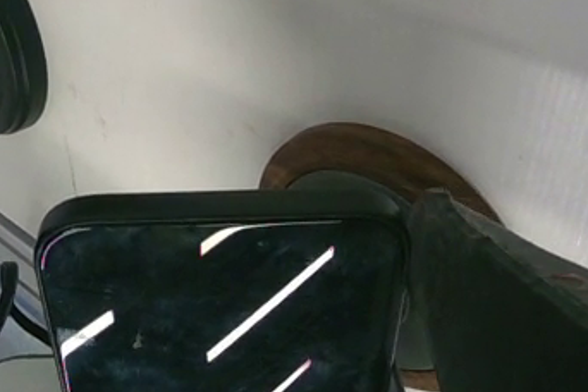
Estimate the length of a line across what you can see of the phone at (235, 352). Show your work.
Real size: about 7.0 cm
Endpoints: (55, 352), (396, 352)
Apparent size = 396 - 55 = 341 px
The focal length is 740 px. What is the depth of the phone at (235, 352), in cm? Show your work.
Distance = focal length * real size / apparent size = 740 * 7.0 / 341 = 15.2 cm
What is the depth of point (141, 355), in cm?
15.1
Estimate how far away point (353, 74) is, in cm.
21.5
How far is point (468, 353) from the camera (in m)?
0.118
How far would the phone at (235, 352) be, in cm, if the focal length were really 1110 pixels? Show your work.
Distance = focal length * real size / apparent size = 1110 * 7.0 / 341 = 22.8 cm
